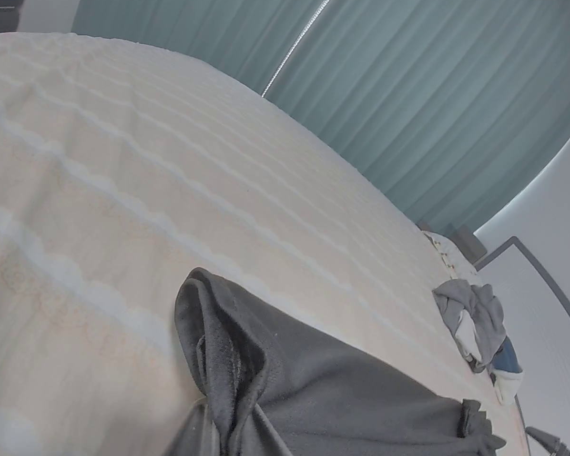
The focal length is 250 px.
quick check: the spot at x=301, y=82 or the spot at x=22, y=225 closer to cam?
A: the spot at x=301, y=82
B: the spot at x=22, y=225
B: the spot at x=22, y=225
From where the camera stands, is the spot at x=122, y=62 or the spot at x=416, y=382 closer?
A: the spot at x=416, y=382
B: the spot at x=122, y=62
A: the spot at x=416, y=382
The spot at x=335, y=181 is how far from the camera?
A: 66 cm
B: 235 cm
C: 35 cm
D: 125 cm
A: 66 cm
